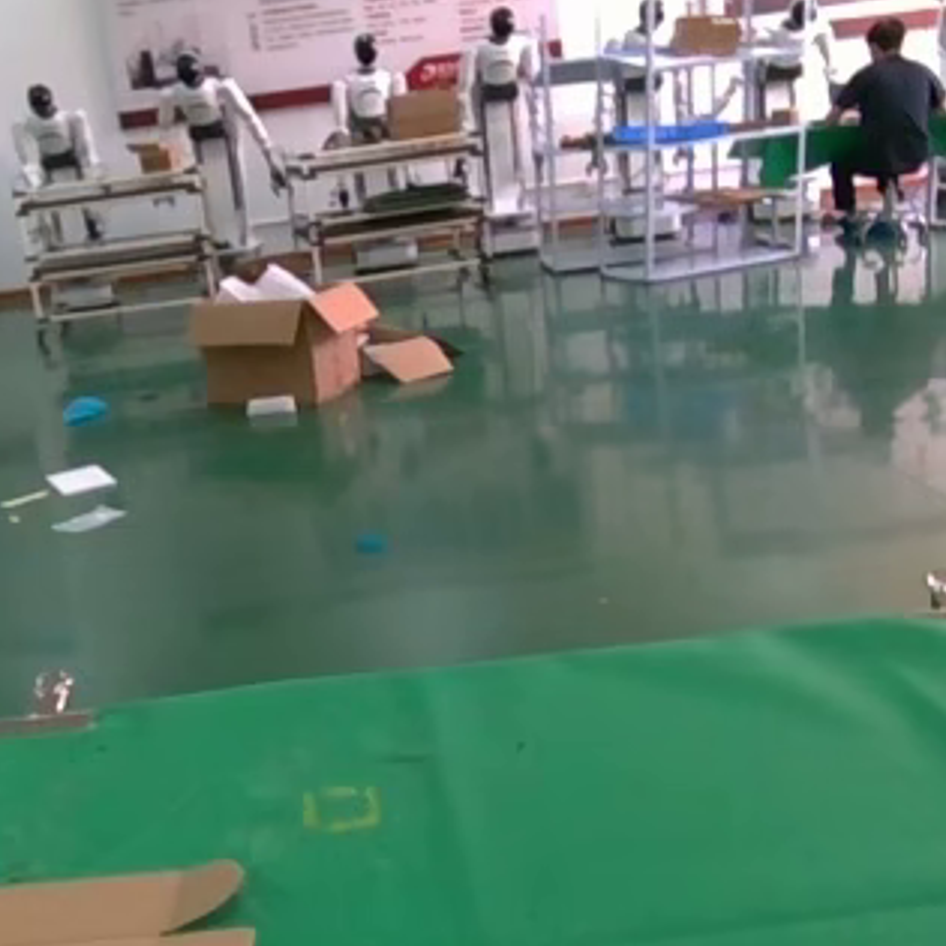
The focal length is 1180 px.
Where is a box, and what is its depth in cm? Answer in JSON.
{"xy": [274, 346], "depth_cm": 419.6}
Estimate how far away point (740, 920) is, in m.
0.503
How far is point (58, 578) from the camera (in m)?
3.045
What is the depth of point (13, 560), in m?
3.189
